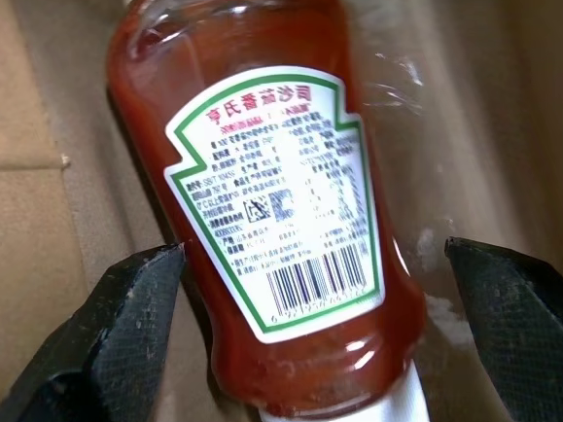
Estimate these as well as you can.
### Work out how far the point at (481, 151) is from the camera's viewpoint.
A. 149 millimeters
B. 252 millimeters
A.

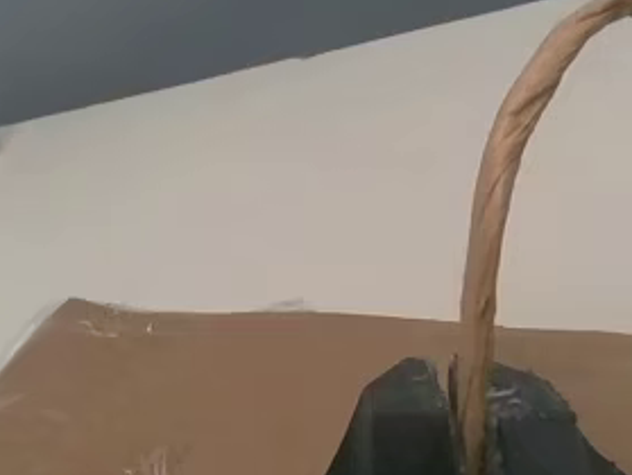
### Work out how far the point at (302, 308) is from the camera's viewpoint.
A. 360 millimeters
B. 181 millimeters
A.

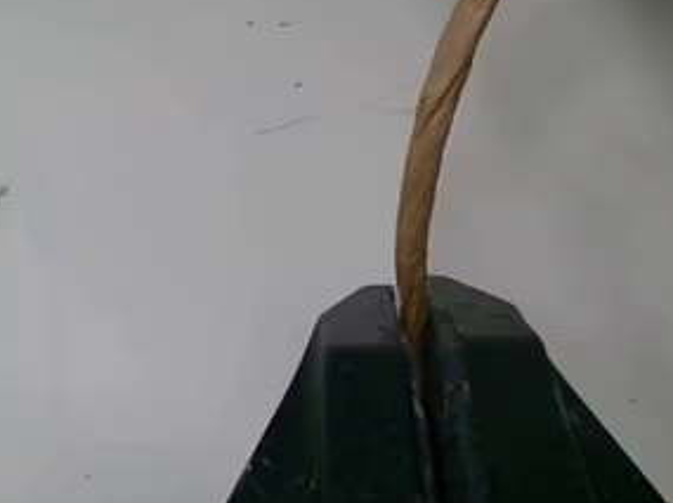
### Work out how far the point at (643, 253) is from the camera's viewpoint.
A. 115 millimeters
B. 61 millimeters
A.

